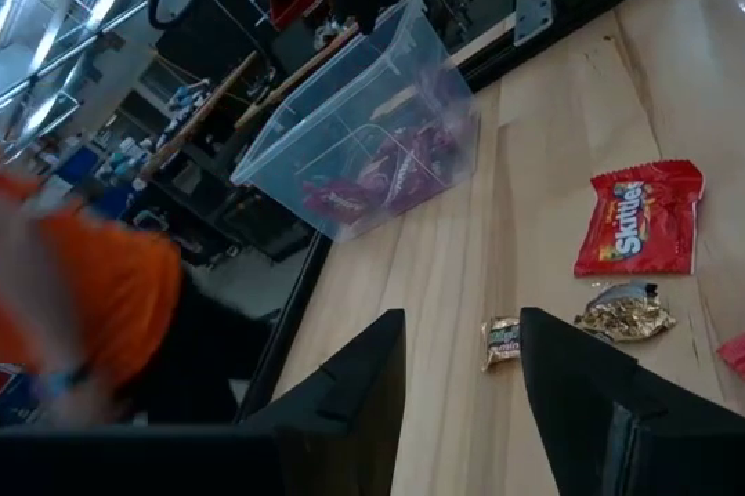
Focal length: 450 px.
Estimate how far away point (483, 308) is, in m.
0.331
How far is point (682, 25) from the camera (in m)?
0.383
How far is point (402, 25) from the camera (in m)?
0.397
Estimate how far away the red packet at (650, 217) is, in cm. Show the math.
Physical size ≈ 6.3 cm
Endpoints: (590, 219), (695, 216)
Size in pixels = √((695 − 590)² + (219 − 216)²) = 105 px
Distance = focal length × physical size ÷ size in pixels = 450 × 6.3 ÷ 105 = 27.0 cm
